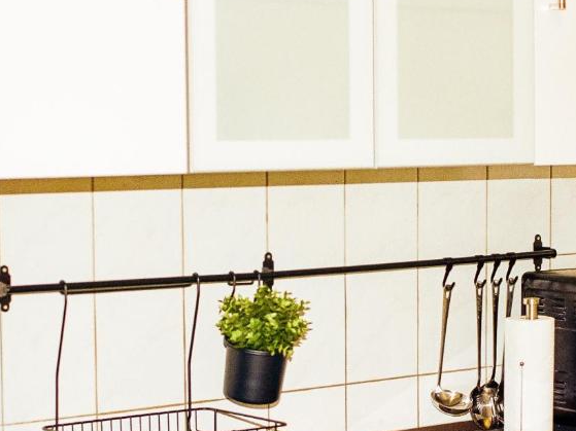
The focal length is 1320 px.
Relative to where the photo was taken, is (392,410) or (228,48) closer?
(228,48)

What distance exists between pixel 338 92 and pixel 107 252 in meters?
0.53

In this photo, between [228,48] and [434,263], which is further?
[434,263]

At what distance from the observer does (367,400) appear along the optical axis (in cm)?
277

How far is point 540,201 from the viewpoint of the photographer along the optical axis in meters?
3.03

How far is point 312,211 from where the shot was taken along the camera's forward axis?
2.69 metres

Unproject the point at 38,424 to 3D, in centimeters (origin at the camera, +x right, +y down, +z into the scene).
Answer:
(-45, 38, 238)

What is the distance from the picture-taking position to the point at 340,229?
8.95 feet

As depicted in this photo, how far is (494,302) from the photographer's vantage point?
2.94 meters

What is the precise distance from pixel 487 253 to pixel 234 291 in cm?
67

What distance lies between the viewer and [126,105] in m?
2.09

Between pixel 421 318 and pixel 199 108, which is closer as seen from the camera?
pixel 199 108

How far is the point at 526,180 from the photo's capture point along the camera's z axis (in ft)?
9.84

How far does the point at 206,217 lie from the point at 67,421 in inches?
18.6

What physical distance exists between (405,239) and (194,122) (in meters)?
0.81

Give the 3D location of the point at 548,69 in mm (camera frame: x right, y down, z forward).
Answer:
(506, -284, 2557)

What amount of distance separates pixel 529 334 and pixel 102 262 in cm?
86

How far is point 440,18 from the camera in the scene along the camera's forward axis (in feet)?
7.97

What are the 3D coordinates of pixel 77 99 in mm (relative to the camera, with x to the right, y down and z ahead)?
(-325, -180, 2039)

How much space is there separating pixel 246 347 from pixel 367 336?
46 cm

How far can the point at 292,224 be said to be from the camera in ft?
8.74
